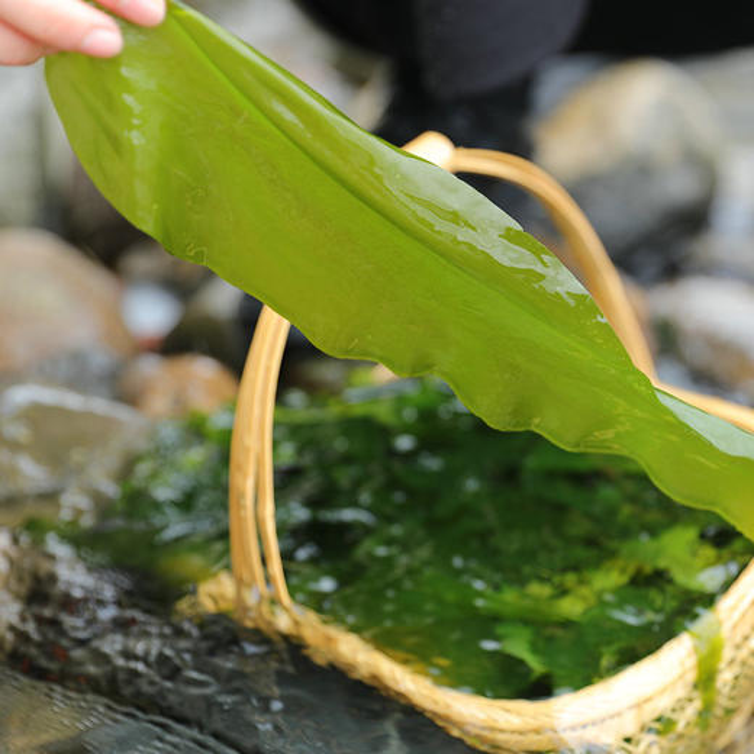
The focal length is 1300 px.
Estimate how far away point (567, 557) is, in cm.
77.8
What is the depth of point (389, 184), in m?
0.641
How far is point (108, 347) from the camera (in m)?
1.252
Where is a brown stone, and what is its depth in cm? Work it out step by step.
Position in the image: (177, 384)
Endpoints: (121, 384), (237, 384)
Size in the image = 237 - 121 = 116 px
Actual size ≈ 10.5 cm
Distance from the camera = focal length * actual size / size in the image = 1300 * 10.5 / 116 = 117.7 cm
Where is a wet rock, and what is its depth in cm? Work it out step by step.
Position in the image: (635, 152)
Endpoints: (609, 67), (663, 244)
Size in the image = sqrt((663 - 609)^2 + (244 - 67)^2) = 185 px
Actual size ≈ 20.0 cm
Distance from the camera = focal length * actual size / size in the image = 1300 * 20.0 / 185 = 140.5 cm
